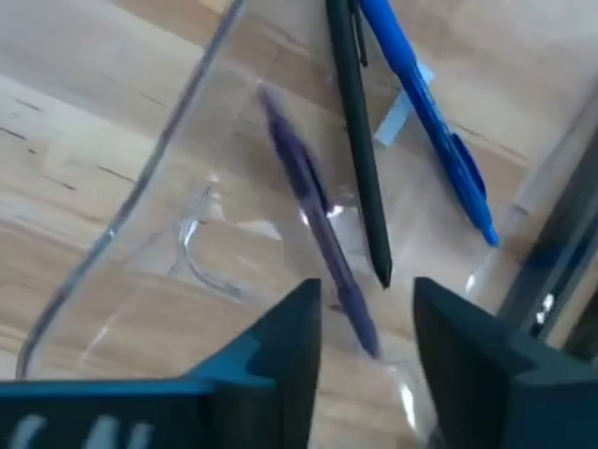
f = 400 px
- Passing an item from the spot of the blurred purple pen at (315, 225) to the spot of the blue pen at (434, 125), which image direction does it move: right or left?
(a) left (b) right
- (b)
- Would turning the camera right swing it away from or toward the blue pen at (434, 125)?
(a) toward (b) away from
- (a)
